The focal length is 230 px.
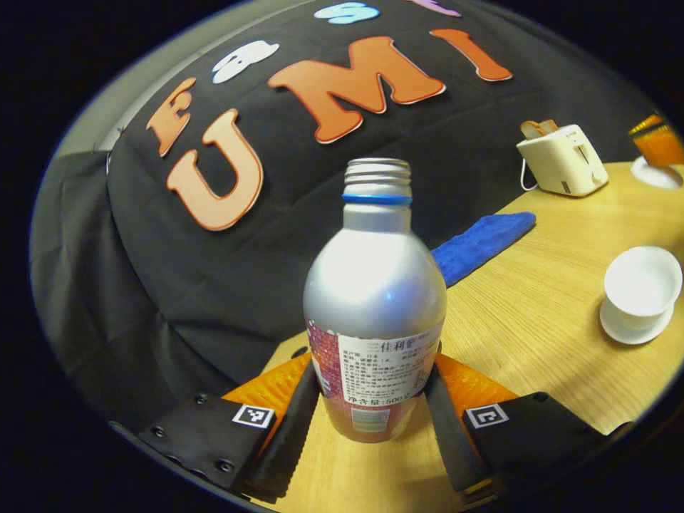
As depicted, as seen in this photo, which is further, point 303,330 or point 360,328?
point 303,330

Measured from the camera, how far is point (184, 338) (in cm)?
59.9

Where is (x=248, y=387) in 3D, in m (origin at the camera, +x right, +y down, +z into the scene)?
(-0.049, 0.074, 0.090)

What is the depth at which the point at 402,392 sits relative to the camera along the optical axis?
8.6 cm

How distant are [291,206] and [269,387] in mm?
459

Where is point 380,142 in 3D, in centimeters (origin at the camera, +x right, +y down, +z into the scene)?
(7.8, -28.7, 44.3)

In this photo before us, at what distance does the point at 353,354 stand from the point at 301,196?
18.32 inches

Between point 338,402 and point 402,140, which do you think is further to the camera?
point 402,140

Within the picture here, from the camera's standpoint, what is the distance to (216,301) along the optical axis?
1.882 ft

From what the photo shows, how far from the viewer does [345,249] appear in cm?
8.5

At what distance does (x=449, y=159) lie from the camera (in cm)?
45.4

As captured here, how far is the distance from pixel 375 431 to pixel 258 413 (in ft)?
0.263

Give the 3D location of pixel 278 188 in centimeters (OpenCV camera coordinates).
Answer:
(-14.5, -17.4, 48.2)

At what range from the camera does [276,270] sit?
1.825 ft

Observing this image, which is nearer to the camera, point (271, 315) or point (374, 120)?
point (374, 120)

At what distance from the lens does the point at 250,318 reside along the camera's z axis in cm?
58.9

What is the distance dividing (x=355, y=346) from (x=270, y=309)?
0.561m

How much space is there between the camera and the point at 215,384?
622 millimetres

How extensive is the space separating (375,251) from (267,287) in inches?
21.18

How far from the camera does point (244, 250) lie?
1.771 feet

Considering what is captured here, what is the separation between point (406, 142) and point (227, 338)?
778 millimetres
